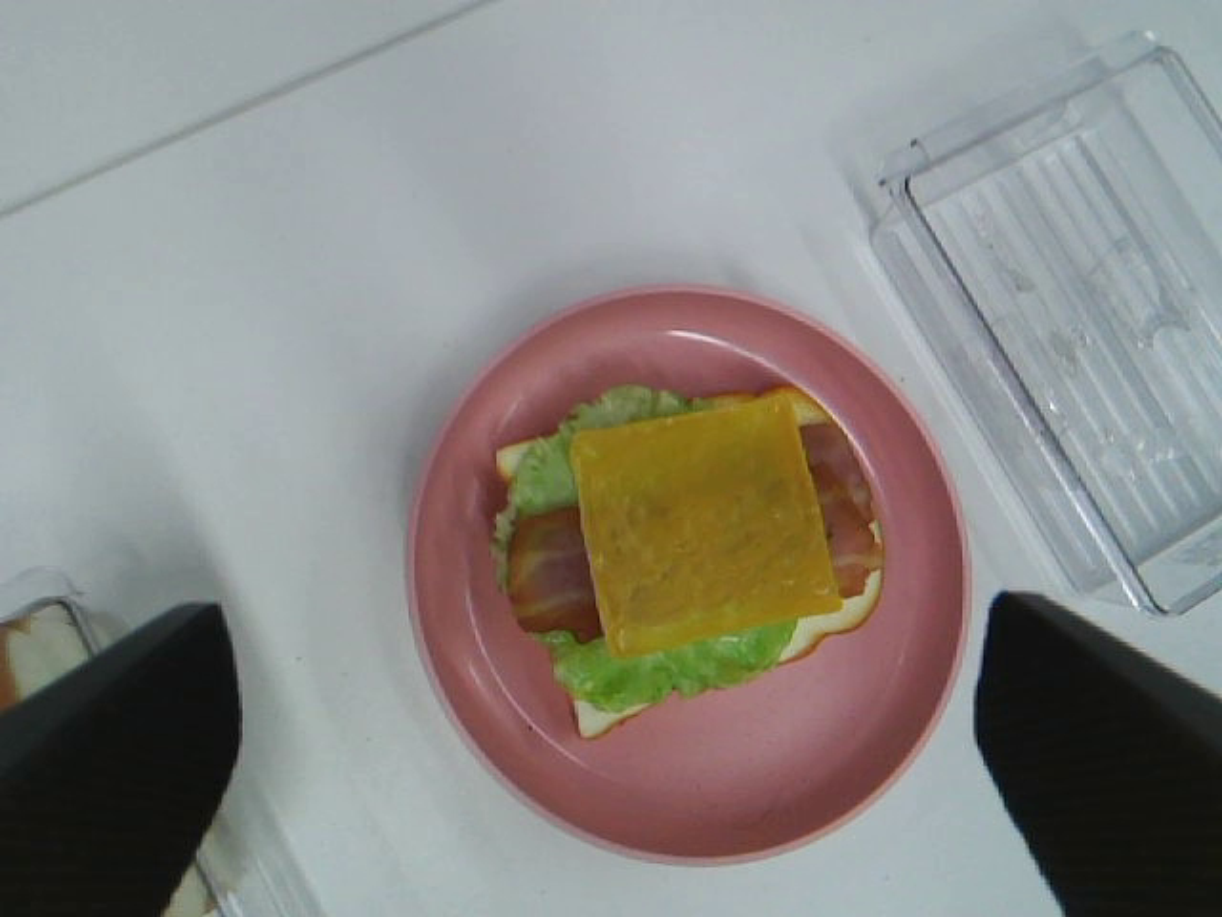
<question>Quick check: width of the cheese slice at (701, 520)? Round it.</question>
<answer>about 9 centimeters</answer>
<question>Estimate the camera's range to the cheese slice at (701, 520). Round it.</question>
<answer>about 34 centimeters</answer>
